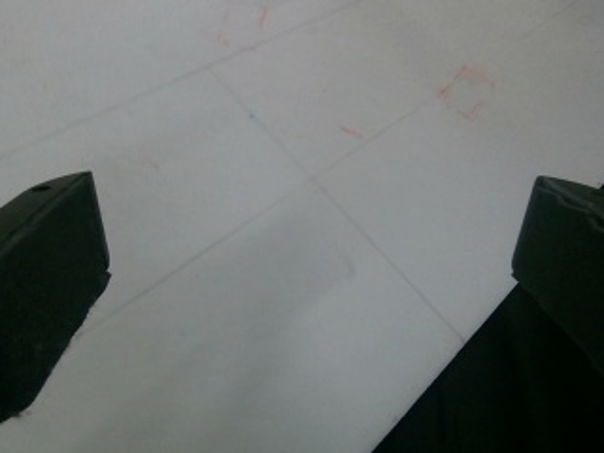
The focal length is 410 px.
Q: Is the gap between the camera and the surface at (68,61) smaller than 400 mm?
A: yes
Q: How far are the surface at (170,408) and the surface at (535,327) from each other in millimetres? Leave out the unit.
A: 171
Q: Please estimate how far the surface at (127,380) lies from the surface at (68,61). Report lengths in millimetres. Leave out the unit.
A: 170
Q: Report the depth value at the surface at (131,433). Report lengths in millimetres. Leave out the unit.
A: 146
Q: What's nearer the camera in this picture, the surface at (535,327) or the surface at (127,380)?
A: surface at (127,380)
